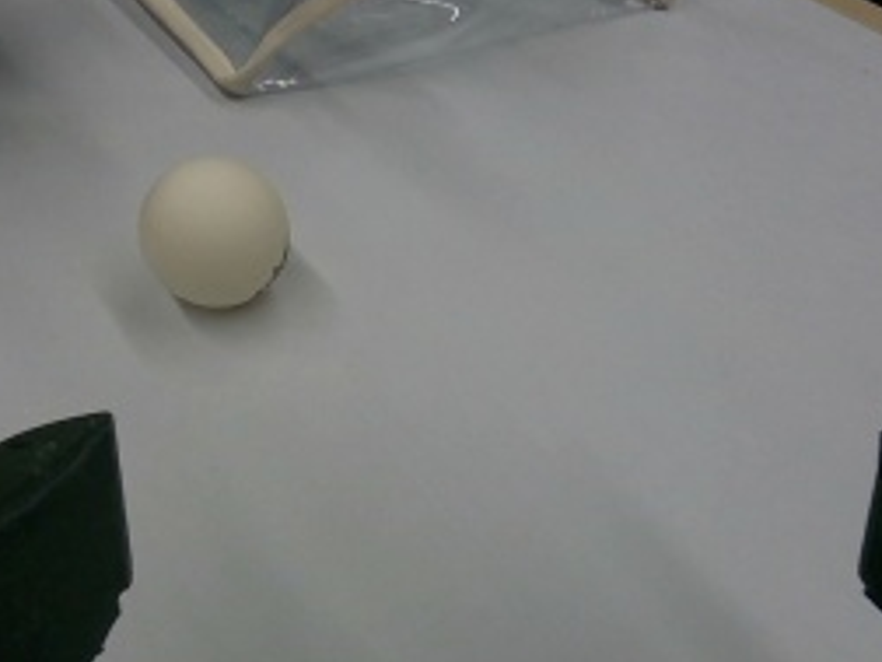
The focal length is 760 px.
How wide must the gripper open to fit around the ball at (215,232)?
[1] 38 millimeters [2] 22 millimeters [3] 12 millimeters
1
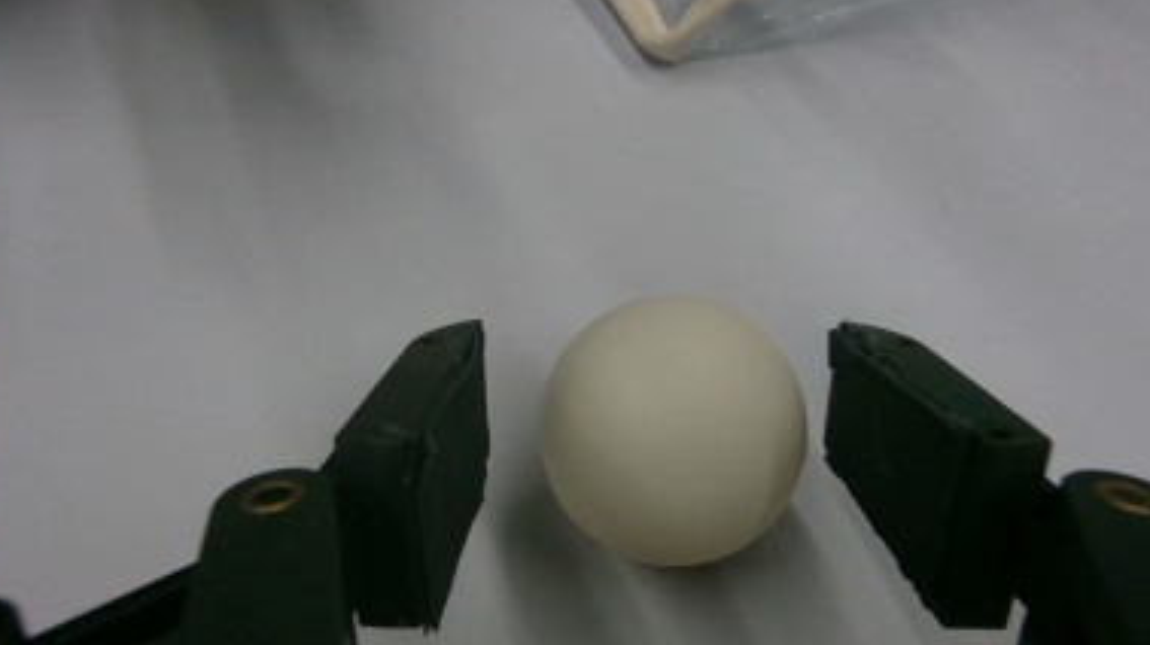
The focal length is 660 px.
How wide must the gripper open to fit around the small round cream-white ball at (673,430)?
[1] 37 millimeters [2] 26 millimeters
1
